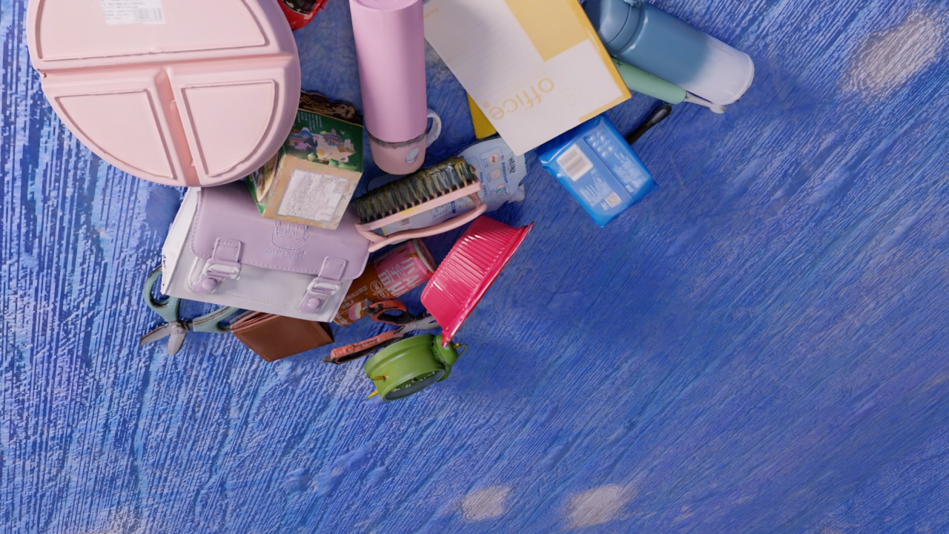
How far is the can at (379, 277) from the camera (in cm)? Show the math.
Opposite edges: (334, 319), (435, 261)
Real span across the view ≈ 15.0 cm
Span in the image = √((435 − 334)² + (319 − 261)²) = 116 px
Focal length ≈ 680 px
Distance = focal length × real span ÷ span in the image = 680 × 15.0 ÷ 116 = 87.9 cm
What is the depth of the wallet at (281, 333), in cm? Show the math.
Opposite edges: (230, 327), (332, 343)
Real span across the view ≈ 13.7 cm
Span in the image = √((332 − 230)² + (343 − 327)²) = 103 px
Distance = focal length × real span ÷ span in the image = 680 × 13.7 ÷ 103 = 90.4 cm
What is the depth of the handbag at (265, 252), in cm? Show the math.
Opposite edges: (167, 233), (364, 267)
Real span across the view ≈ 22.5 cm
Span in the image = √((364 − 167)² + (267 − 233)²) = 200 px
Distance = focal length × real span ÷ span in the image = 680 × 22.5 ÷ 200 = 76.5 cm
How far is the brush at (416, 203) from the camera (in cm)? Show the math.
Opposite edges: (357, 230), (481, 182)
Real span across the view ≈ 14.6 cm
Span in the image = √((481 − 357)² + (230 − 182)²) = 133 px
Distance = focal length × real span ÷ span in the image = 680 × 14.6 ÷ 133 = 74.6 cm
